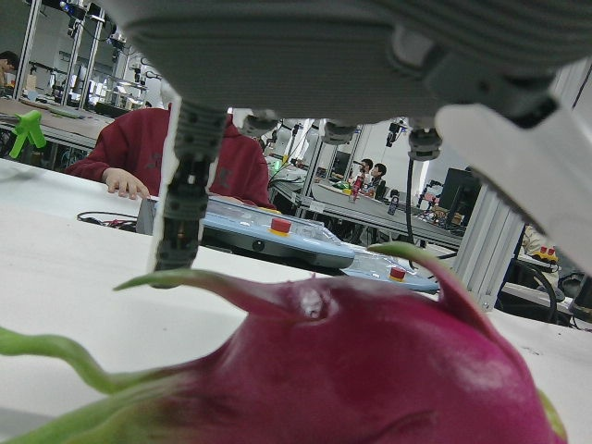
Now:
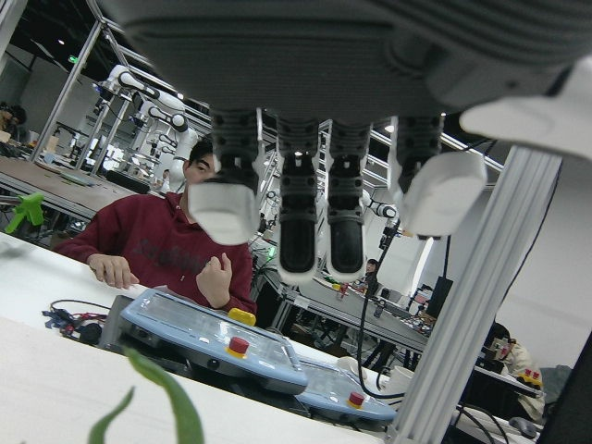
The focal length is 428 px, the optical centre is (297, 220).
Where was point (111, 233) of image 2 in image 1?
[119, 152]
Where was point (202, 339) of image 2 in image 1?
[242, 223]
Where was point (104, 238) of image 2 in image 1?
[112, 157]
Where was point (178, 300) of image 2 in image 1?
hidden
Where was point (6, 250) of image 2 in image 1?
[16, 174]
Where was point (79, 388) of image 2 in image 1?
[136, 264]
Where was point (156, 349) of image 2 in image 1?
hidden
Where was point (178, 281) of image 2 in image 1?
hidden
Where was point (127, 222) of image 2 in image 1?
[131, 138]
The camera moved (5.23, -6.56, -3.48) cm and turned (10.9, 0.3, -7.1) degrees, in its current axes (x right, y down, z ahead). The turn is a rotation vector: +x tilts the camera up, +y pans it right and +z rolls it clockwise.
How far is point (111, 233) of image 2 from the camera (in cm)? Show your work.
Same point in image 1: (119, 152)
Lens distortion: small
With the camera's turn undone = (119, 152) rotated by (-10.9, -0.3, 7.1) degrees = (124, 212)
Parallax in y = 212 - 233 = -21 px
Pixels from centre = 212 - 220 = -8 px
Depth = (focal length · move down - pixels from centre · move ahead) / parallax = (428 · (-6.56) - (-8) · (-3.48)) / (-21) = (-2807.68 - 27.84) / (-21) = -2835.52 / (-21) = 135.0 cm
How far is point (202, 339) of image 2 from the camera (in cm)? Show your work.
Same point in image 1: (242, 223)
Lens distortion: small
With the camera's turn undone = (242, 223) rotated by (-10.9, -0.3, 7.1) degrees = (234, 298)
Parallax in y = 298 - 339 = -41 px
Pixels from centre = 298 - 220 = 78 px
Depth = (focal length · move down - pixels from centre · move ahead) / parallax = (428 · (-6.56) - 78 · (-3.48)) / (-41) = (-2807.68 - (-271.44)) / (-41) = -2536.24 / (-41) = 61.9 cm
